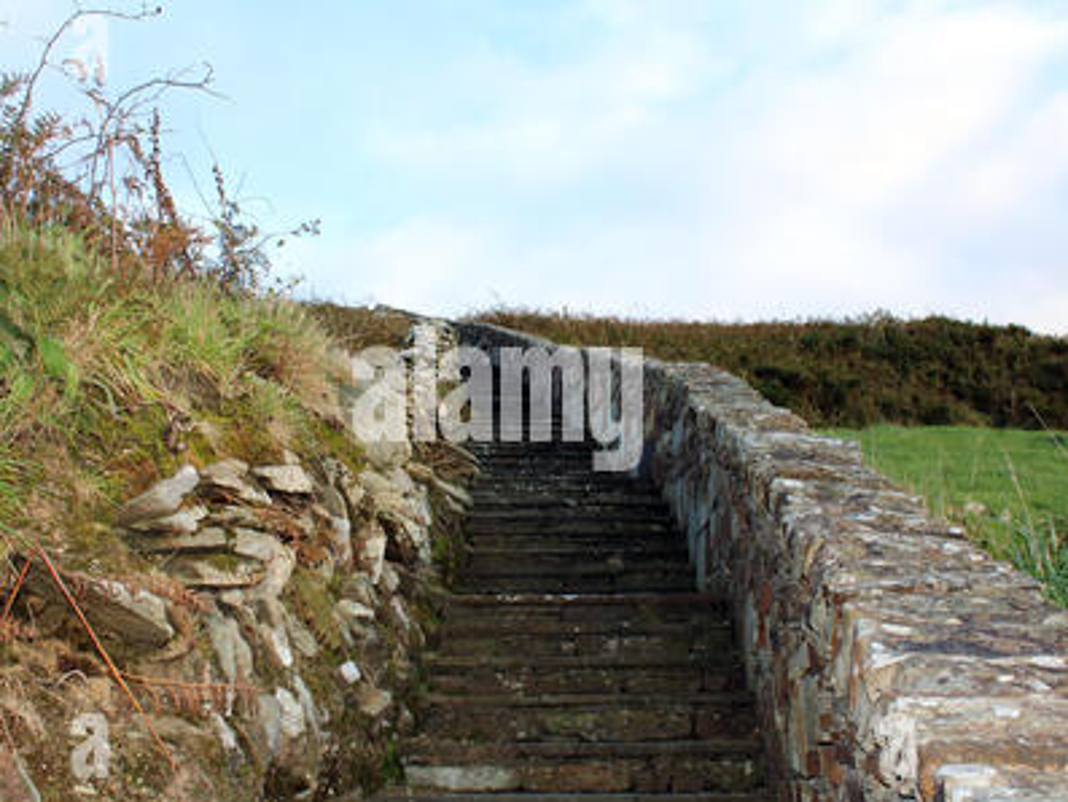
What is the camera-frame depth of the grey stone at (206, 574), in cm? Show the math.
Edge pixels: (168, 572), (259, 578)
True span across the line of sight ≈ 32.4 cm
Span in pixels = sqrt((259 - 168)^2 + (578 - 572)^2) = 91 px
Focal length ≈ 960 px
Distance = focal length * true span / span in pixels = 960 * 32.4 / 91 = 341.8 cm
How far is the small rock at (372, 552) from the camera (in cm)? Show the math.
Edge pixels: (372, 521), (372, 583)
True span across the line of sight ≈ 30.8 cm
Span in pixels = 583 - 521 = 62 px
Distance = focal length * true span / span in pixels = 960 * 30.8 / 62 = 476.9 cm
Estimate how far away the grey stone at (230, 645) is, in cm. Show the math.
Edge pixels: (218, 615), (243, 681)
True span across the line of sight ≈ 24.2 cm
Span in pixels = sqrt((243 - 218)^2 + (681 - 615)^2) = 71 px
Distance = focal length * true span / span in pixels = 960 * 24.2 / 71 = 327.2 cm
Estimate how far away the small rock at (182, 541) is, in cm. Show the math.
Edge pixels: (137, 547), (229, 537)
True span across the line of sight ≈ 32.9 cm
Span in pixels = sqrt((229 - 137)^2 + (547 - 537)^2) = 93 px
Distance = focal length * true span / span in pixels = 960 * 32.9 / 93 = 339.6 cm
